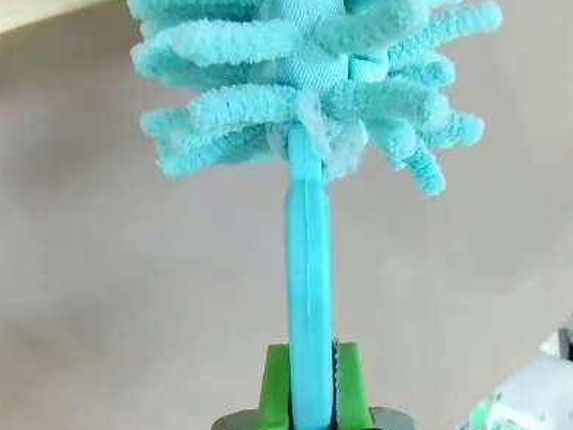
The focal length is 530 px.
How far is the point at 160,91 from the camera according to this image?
0.307 m

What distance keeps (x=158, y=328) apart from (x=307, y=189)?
228 millimetres

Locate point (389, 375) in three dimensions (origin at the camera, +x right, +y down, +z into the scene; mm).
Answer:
(85, 129, 412)

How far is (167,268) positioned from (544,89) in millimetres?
445

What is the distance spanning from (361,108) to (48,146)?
22.4 centimetres

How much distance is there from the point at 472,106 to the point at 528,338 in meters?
0.254

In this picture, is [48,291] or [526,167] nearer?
[48,291]

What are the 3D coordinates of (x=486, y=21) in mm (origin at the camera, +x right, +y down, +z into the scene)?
(52, -51, 126)

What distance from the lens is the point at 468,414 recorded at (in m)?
0.472

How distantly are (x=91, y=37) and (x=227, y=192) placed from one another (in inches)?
5.02

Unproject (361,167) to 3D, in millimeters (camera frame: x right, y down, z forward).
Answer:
(56, -35, 388)

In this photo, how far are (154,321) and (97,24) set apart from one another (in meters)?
0.181

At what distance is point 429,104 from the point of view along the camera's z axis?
0.098 m

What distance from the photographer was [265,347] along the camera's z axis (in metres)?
0.350

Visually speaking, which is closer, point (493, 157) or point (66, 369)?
point (66, 369)

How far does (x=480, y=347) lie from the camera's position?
0.473 meters

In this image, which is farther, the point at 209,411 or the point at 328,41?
the point at 209,411

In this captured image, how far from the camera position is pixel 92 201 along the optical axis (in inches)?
11.33

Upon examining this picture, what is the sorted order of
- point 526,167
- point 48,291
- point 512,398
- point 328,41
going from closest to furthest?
point 328,41
point 48,291
point 526,167
point 512,398

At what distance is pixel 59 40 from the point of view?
0.898ft

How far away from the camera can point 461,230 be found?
0.451 meters

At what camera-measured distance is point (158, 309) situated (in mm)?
310

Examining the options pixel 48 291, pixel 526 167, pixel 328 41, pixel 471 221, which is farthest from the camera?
pixel 526 167
